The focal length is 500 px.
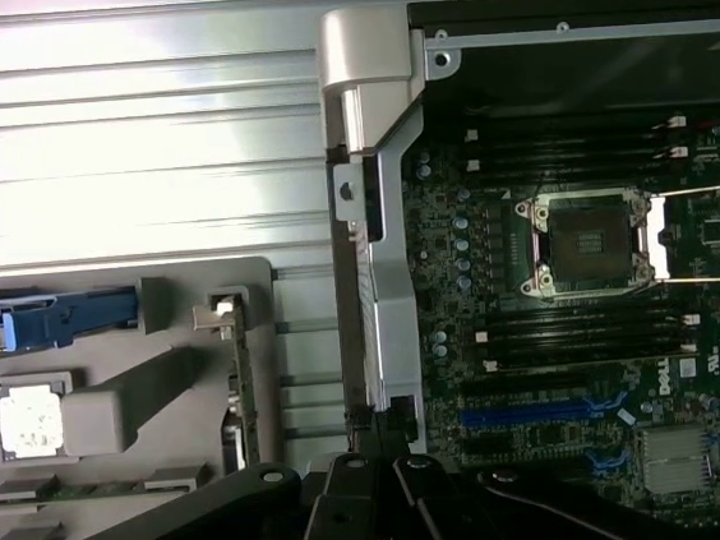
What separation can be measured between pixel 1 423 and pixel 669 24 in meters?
0.450

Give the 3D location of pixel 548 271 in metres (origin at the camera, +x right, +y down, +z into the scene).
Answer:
(0.132, 0.001, 0.355)

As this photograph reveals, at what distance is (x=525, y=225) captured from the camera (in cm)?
35.4

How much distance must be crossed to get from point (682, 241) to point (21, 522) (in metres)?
0.518

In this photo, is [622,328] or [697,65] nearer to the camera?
[697,65]

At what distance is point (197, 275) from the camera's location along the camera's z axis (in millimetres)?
362

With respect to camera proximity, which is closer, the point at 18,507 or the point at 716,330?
the point at 18,507

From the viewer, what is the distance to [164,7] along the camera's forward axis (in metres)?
0.363

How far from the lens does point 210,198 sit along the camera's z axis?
0.366 m

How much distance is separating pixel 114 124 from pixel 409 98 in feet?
0.847

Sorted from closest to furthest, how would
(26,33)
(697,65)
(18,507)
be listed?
(697,65) → (18,507) → (26,33)

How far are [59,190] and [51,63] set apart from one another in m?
0.094

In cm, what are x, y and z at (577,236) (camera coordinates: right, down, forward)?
(15.3, -2.3, 35.5)

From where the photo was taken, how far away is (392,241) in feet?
0.715

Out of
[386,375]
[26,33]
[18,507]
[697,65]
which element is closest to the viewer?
[386,375]

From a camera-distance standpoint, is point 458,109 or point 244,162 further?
point 244,162

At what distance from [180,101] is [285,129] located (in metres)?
0.079

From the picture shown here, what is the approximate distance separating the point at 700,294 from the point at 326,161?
0.285 m

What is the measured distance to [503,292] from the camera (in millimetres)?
354

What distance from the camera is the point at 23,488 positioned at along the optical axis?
1.103 feet

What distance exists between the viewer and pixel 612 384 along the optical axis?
0.359 meters

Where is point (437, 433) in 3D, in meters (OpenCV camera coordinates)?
(0.055, 0.116, 0.355)

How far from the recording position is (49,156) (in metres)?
0.363
